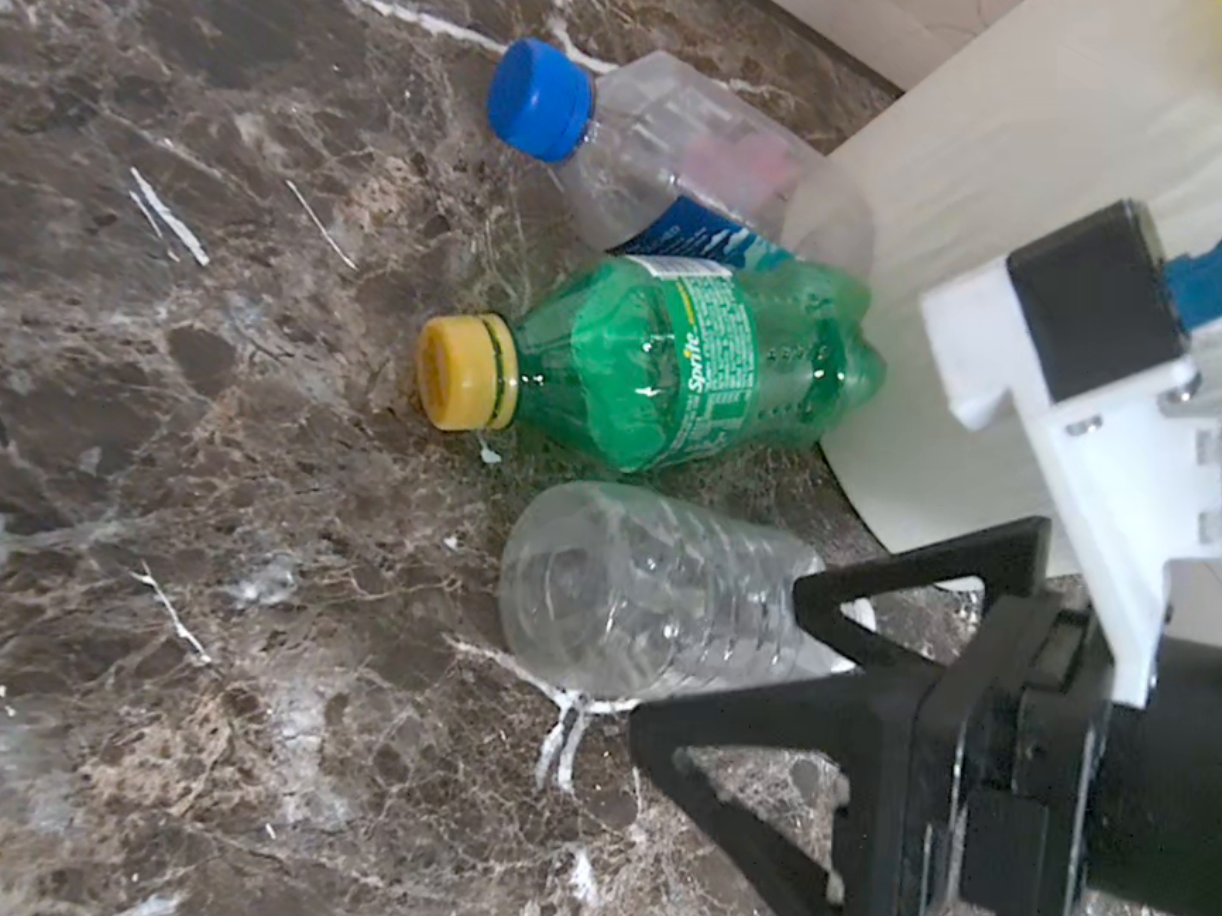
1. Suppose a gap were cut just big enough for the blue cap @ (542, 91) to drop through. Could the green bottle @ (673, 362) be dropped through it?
No
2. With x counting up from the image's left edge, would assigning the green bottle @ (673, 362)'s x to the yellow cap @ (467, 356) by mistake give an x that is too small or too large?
Too large
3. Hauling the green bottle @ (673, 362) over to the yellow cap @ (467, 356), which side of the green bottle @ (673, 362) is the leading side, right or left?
Left
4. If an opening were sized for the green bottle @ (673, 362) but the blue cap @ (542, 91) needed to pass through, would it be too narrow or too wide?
Too wide
